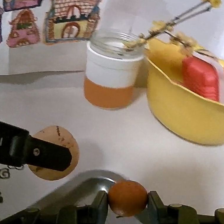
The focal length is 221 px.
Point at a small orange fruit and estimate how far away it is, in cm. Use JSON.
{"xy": [127, 198], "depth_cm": 13.7}
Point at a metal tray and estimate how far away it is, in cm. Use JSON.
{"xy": [95, 181], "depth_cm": 23.7}
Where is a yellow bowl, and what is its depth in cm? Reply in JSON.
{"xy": [189, 115], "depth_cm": 27.7}
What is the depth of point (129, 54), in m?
0.279
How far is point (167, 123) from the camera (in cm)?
32.2
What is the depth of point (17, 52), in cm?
27.8
